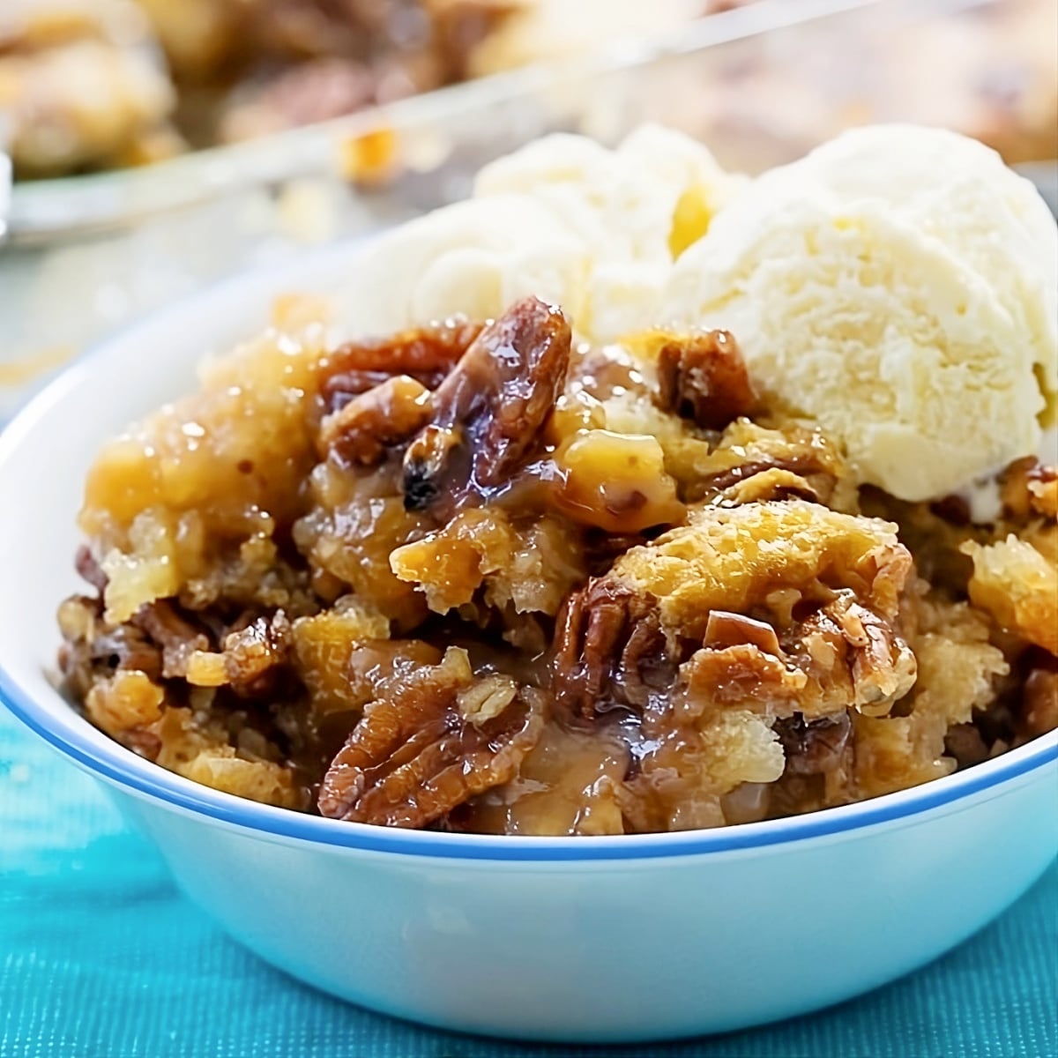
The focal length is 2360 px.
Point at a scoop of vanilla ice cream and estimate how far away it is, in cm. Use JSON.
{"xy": [549, 237], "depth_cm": 33.3}
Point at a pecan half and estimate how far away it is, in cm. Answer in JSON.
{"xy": [428, 749], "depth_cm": 28.5}
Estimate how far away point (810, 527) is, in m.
0.286
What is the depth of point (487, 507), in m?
0.294
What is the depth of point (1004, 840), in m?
0.285
